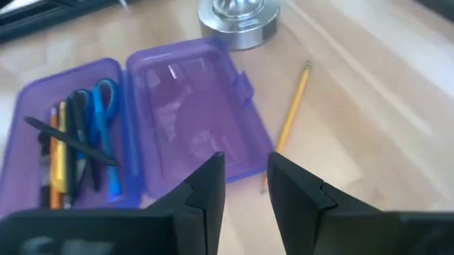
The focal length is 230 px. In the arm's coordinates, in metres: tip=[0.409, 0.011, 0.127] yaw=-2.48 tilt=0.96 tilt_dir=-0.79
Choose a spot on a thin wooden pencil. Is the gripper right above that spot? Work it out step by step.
Thin wooden pencil: pixel (289, 121)
Spot straight below the gripper: (261, 222)
Offset right in the image ≈ 0.040 m
Offset up in the image ≈ 0.105 m
Image right, in the arm's axes = (cos(yaw), sin(yaw)) = (cos(-2.48), sin(-2.48)) = (-0.789, -0.614)
Image up, in the arm's axes = (-sin(yaw), cos(yaw)) = (0.614, -0.789)
Move = offset right * image right + offset up * image up = 0.040 * (-0.789, -0.614) + 0.105 * (0.614, -0.789) = (0.033, -0.107) m
New position = tip + move = (0.409, 0.011) + (0.033, -0.107) = (0.442, -0.096) m
Distance to move = sqrt(0.033^2 + (-0.107)^2) = 0.112 m
Lined up (within 0.02 m)? 0.112 >= 0.02, so no
